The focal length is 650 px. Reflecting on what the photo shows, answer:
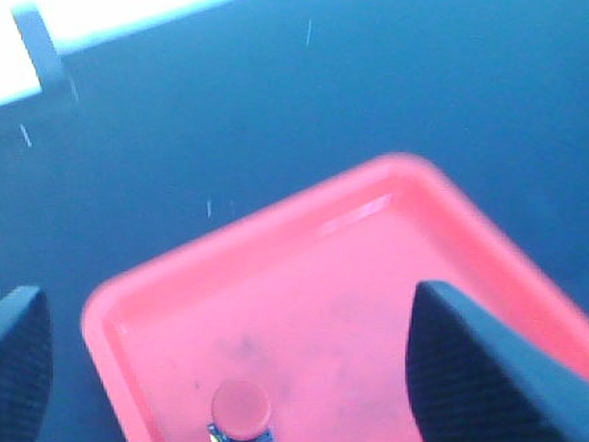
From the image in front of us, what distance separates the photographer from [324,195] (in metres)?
0.577

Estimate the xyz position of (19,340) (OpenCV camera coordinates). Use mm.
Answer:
(-42, 18, 98)

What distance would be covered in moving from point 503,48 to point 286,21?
25.1 cm

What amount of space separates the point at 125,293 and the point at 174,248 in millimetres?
79

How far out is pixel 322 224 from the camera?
1.919 ft

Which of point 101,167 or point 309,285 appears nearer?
point 309,285

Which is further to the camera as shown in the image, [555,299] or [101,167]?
[101,167]

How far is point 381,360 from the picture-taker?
515mm

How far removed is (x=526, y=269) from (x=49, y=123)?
0.477 m

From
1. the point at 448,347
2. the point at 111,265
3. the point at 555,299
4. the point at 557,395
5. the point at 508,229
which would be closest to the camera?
the point at 557,395

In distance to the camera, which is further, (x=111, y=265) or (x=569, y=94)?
(x=569, y=94)

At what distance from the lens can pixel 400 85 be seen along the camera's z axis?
2.351 feet

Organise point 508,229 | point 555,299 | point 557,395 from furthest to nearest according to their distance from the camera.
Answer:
1. point 508,229
2. point 555,299
3. point 557,395

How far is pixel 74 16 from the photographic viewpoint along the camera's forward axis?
729 millimetres

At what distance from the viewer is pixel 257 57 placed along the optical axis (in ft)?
2.438

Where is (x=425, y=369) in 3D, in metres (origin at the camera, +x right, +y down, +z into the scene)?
(0.022, 0.025, 0.117)

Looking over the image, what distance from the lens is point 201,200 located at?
2.000ft

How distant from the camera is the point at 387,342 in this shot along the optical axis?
0.525 metres

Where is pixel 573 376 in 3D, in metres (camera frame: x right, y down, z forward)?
(0.037, 0.020, 0.094)

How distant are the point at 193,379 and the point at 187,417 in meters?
0.029

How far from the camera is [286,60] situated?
740mm

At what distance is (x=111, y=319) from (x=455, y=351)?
0.438 m

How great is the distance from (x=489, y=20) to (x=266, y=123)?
317mm
